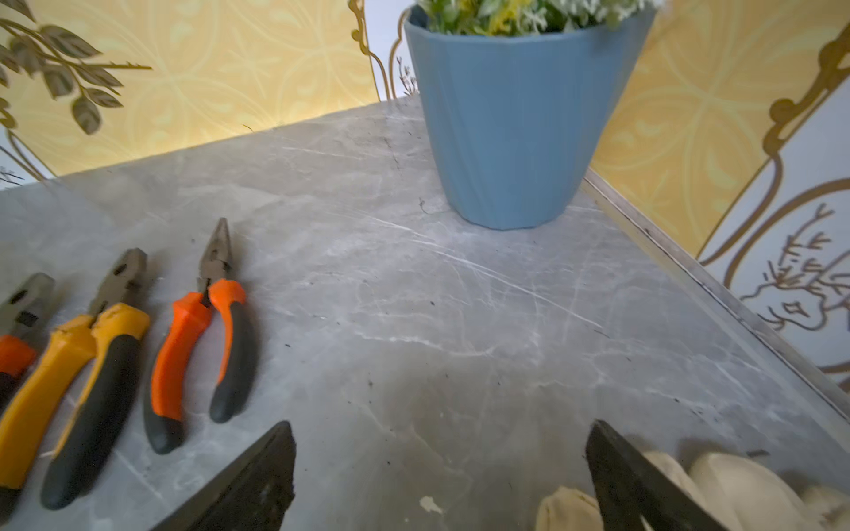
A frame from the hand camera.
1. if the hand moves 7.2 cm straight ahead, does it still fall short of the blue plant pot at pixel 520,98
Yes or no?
yes
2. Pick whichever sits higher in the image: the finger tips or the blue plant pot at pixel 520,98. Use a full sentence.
The blue plant pot at pixel 520,98 is higher in the image.
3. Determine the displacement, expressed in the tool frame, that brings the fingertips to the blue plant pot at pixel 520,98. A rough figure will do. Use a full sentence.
The TCP reaches the blue plant pot at pixel 520,98 after a tool-frame translation of 4 cm right, 9 cm up and 11 cm forward.
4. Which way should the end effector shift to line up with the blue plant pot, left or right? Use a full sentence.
In the photo, the blue plant pot is found to the right of the gripper.
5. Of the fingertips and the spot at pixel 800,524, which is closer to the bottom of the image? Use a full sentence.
The spot at pixel 800,524 is nearer the bottom of the image than the fingertips.
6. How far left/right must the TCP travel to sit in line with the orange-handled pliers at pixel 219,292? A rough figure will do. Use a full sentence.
Lining my fingers up with the orange-handled pliers at pixel 219,292 takes a sideways move of 14 cm left.
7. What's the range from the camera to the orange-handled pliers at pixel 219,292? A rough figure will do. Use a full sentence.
The distance from the camera to the orange-handled pliers at pixel 219,292 is 20 cm.
